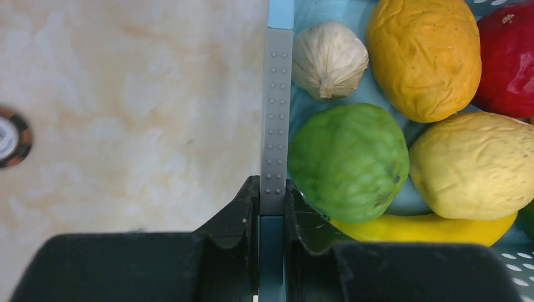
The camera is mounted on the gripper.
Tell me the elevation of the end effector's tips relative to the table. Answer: About 5.3 cm
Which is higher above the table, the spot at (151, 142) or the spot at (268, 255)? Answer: The spot at (268, 255)
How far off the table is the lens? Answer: About 19.8 cm
